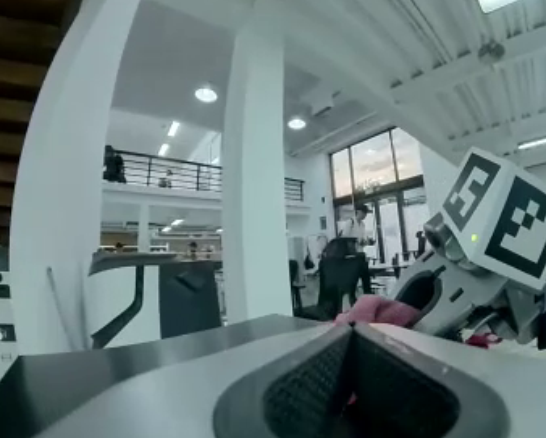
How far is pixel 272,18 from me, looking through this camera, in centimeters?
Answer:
126.9 centimeters
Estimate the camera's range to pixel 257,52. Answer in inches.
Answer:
46.6 inches
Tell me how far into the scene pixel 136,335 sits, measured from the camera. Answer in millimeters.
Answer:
1169 millimeters
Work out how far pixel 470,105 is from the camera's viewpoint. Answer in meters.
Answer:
2.211 meters
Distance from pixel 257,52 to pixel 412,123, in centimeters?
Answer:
211.9 centimeters
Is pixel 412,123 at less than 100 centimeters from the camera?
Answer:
no
